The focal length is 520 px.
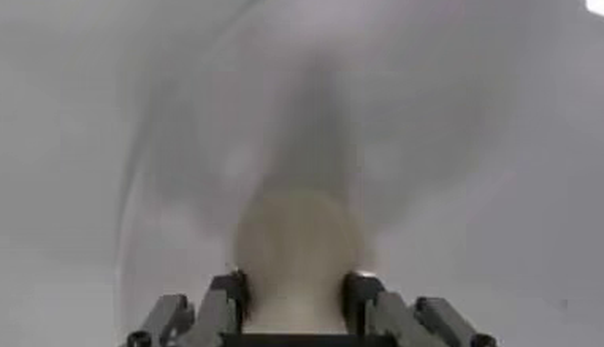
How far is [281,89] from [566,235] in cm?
15.9

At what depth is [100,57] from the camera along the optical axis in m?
0.251

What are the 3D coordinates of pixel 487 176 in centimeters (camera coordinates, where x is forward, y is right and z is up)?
(26.2, 9.1, -0.1)

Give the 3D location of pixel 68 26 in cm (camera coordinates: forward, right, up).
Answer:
(25.0, -11.7, 7.4)

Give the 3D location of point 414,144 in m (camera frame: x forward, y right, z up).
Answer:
(0.258, 0.055, 0.014)

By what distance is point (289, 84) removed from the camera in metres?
0.242

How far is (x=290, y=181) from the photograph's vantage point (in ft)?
0.827

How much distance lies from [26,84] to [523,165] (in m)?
0.250

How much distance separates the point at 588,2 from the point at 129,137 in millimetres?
228

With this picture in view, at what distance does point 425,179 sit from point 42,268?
0.638ft

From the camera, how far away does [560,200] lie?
0.869 ft

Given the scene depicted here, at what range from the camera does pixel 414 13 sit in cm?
24.5

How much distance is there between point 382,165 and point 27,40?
187 millimetres

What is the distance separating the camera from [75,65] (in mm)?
250

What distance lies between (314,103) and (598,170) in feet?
0.475

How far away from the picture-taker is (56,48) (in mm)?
250

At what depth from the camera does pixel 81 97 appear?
0.251 m

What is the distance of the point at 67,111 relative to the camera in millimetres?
250
